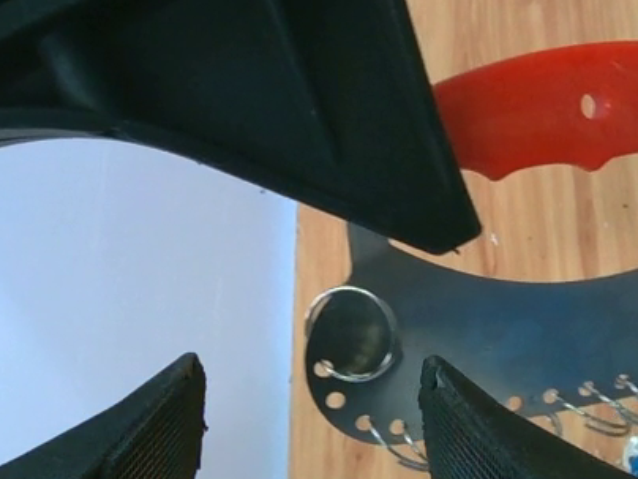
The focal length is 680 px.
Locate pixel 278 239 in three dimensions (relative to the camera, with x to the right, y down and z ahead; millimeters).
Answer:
(-52, 1, 877)

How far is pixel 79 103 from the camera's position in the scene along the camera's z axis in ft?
0.404

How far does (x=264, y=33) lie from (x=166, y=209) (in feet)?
2.322

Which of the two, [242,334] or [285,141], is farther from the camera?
[242,334]

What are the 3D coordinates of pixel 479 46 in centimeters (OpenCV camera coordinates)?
(13.5, -16.2, 58.8)

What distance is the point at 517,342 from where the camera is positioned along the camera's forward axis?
0.534 ft

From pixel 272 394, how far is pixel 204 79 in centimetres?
71.1

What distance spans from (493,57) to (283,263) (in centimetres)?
39.6

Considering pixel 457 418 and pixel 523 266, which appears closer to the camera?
pixel 457 418

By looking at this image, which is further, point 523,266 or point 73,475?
point 523,266

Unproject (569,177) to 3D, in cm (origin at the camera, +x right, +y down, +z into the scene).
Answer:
(17.0, -4.1, 46.9)

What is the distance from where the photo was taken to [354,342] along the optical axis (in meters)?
0.156

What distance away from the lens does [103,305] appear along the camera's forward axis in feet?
2.458

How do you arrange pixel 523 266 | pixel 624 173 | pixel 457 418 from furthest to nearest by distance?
pixel 523 266, pixel 624 173, pixel 457 418

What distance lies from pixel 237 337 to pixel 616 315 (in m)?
0.672

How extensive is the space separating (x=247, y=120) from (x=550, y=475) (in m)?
0.086

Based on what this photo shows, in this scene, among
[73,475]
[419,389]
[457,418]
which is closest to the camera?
[73,475]

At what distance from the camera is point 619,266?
1.368 ft

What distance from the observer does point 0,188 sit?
0.735m

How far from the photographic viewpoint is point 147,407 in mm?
107

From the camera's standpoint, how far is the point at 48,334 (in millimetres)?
713

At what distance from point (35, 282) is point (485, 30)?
1.687ft

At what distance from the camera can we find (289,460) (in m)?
0.765
